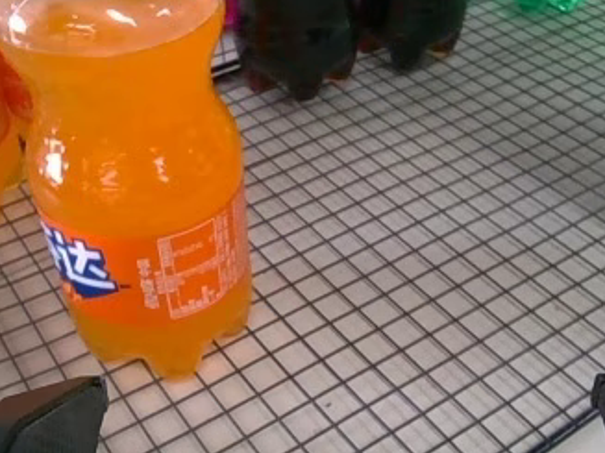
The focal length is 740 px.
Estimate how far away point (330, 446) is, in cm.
22.9
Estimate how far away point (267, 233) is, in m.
0.30
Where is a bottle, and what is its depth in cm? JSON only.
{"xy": [106, 0], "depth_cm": 16.7}
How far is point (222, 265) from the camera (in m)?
0.22
